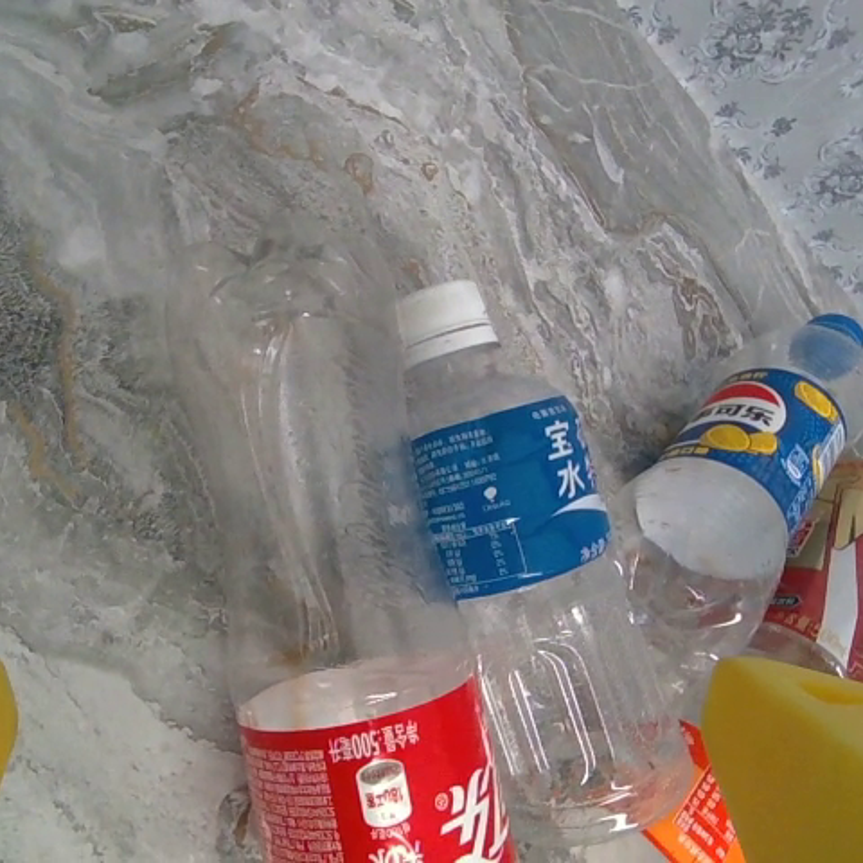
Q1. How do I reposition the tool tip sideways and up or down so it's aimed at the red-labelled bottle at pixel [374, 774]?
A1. Getting the TCP in line with the red-labelled bottle at pixel [374, 774] takes 0.4 cm right and 5.8 cm down.

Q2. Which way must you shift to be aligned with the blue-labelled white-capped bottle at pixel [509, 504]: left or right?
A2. The blue-labelled white-capped bottle at pixel [509, 504] is positioned to the gripper's right.

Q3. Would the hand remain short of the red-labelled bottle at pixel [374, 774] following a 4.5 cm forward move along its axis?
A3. no

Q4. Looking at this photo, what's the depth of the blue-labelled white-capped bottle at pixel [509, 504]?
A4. The distance between the lens and the blue-labelled white-capped bottle at pixel [509, 504] is 18.8 cm.

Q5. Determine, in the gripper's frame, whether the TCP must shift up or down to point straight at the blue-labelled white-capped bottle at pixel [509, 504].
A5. For pointing at the blue-labelled white-capped bottle at pixel [509, 504], the required vertical shift in the end effector's frame is down.

